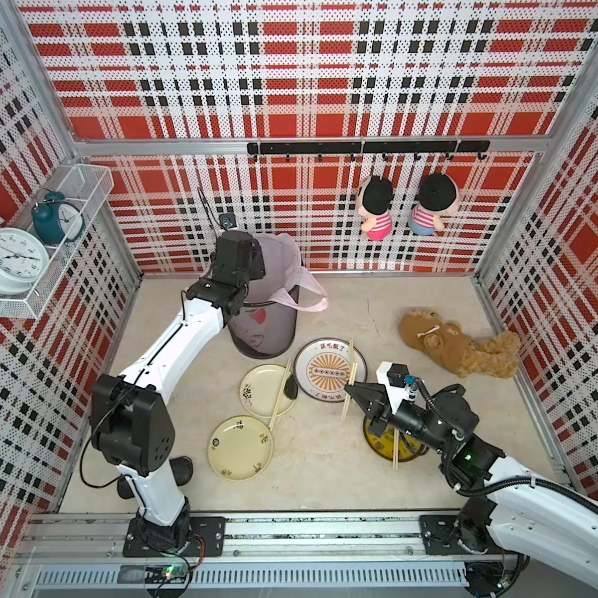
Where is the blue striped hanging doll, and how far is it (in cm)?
(438, 194), 93.4 cm
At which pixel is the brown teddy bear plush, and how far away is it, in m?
(425, 330), 0.966 m
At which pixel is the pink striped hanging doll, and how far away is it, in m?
(375, 193), 0.967 m
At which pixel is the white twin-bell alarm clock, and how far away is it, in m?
(15, 259), 0.646 m
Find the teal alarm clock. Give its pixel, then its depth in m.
(55, 220), 0.722 m
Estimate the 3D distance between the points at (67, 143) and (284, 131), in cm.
52.9
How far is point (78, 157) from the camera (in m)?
0.91
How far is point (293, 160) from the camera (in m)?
0.97
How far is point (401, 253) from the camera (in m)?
1.25
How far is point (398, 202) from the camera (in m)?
1.08
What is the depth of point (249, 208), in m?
1.09
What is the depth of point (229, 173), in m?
1.00
